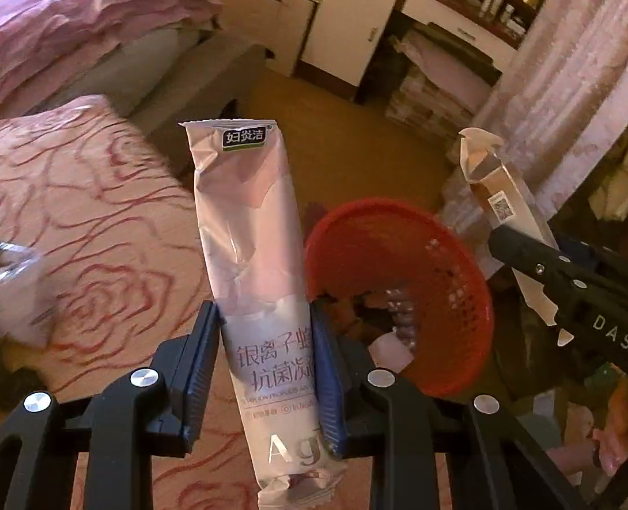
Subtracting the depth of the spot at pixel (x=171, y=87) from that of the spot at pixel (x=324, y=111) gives sixty-one centimetres.
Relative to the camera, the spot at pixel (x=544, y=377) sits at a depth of ninety-four centimetres.
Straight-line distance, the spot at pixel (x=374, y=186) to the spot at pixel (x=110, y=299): one hundred twelve centimetres.
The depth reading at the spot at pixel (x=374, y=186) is one hundred twenty-one centimetres.
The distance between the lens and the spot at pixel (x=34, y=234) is seventeen centimetres.
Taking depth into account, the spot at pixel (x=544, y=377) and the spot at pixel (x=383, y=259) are ninety-six centimetres apart.
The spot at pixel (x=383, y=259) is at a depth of forty-one centimetres.
